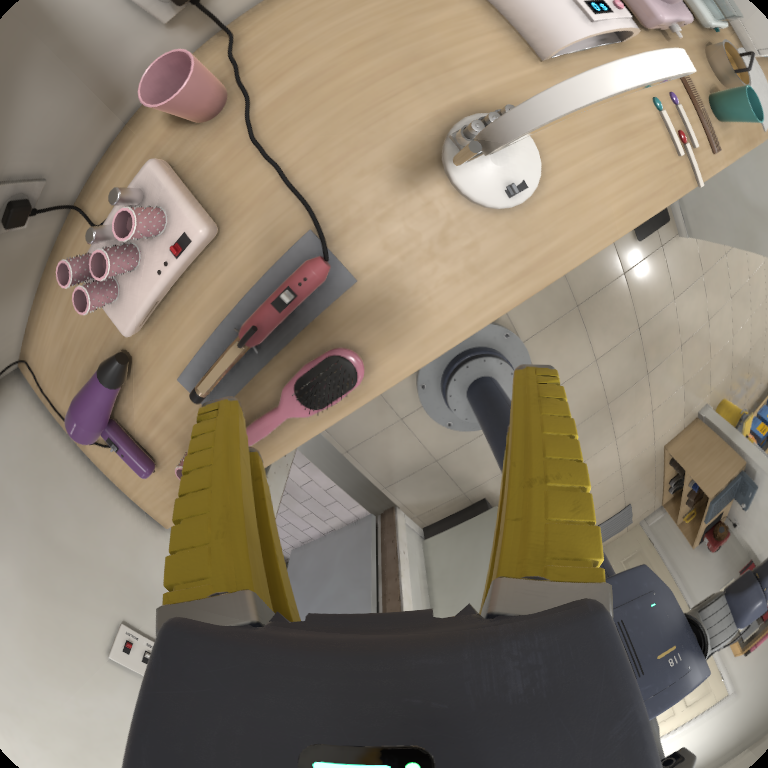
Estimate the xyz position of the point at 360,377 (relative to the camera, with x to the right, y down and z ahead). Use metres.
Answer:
(-0.030, -0.008, 0.407)

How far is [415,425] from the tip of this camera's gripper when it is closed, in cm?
140.2

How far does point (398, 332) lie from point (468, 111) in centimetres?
29.6

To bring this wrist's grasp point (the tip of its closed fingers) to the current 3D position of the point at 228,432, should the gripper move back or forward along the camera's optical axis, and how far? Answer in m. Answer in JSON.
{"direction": "back", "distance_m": 0.036}

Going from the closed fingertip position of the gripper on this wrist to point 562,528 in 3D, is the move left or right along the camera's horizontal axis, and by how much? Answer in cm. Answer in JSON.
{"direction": "right", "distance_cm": 4.2}

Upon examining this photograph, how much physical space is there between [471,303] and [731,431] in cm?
254.9

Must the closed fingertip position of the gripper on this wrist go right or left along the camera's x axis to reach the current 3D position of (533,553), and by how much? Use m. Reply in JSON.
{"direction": "right", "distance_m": 0.034}

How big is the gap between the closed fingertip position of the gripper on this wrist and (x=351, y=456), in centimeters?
151.4

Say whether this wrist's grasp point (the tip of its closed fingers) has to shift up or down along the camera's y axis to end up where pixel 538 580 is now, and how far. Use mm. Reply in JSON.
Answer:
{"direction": "down", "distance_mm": 20}

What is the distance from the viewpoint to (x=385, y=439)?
156.3cm

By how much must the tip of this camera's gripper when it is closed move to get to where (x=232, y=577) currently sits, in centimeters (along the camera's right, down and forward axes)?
(-3.1, 2.6, -8.9)

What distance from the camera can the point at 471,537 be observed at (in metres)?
1.626

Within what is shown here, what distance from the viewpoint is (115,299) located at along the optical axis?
309mm

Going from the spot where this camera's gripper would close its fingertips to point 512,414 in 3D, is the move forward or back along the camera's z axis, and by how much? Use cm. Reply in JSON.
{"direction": "back", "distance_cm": 4.3}

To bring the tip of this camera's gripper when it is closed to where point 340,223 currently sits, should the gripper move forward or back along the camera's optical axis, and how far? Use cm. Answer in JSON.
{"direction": "forward", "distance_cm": 18.8}

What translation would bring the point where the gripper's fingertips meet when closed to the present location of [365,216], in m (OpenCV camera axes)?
(-0.019, -0.209, 0.185)

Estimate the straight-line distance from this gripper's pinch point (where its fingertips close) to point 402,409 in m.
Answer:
1.345

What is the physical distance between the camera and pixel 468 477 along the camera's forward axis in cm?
170.3

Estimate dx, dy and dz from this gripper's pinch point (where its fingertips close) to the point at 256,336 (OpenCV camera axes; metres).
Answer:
(-0.150, -0.074, 0.213)

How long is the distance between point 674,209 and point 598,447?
4.819 ft
